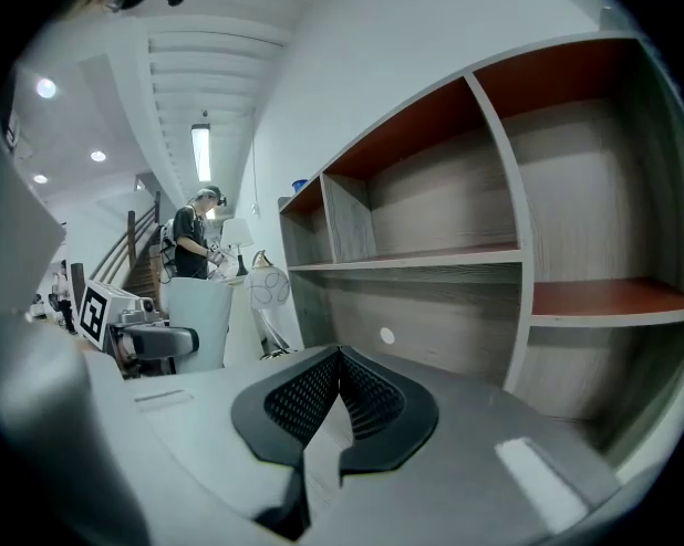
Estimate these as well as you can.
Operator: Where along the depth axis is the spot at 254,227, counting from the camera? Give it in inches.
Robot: It's about 62.1 in away.
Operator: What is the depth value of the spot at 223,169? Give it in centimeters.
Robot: I'd estimate 212.3 cm.
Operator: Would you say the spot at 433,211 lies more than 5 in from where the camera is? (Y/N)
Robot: Y
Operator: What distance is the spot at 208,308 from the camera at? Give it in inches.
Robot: 6.0 in, roughly.
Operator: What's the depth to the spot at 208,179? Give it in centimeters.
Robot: Estimated at 184.8 cm.
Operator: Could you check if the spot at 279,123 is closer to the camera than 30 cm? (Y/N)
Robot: N
